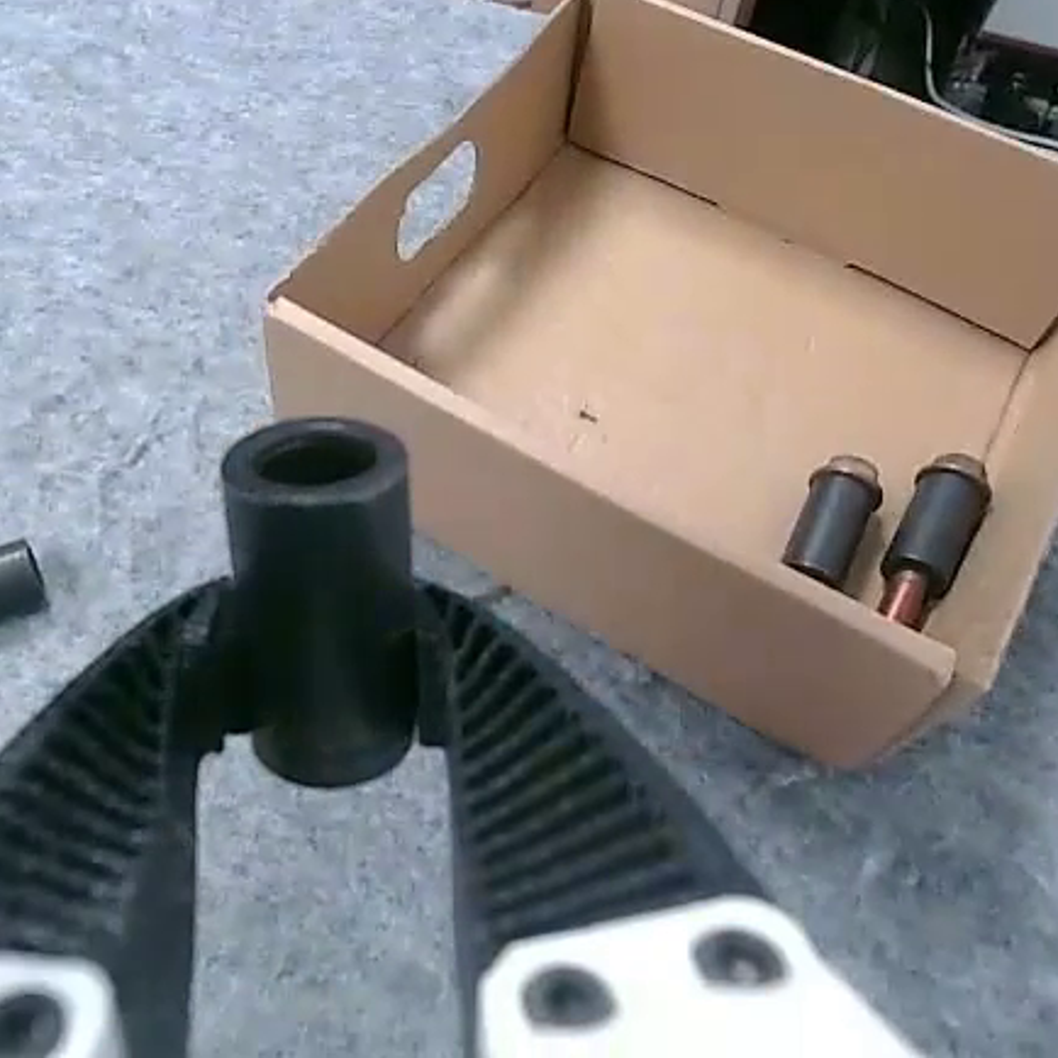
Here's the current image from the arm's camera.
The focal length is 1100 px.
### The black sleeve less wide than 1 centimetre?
No.

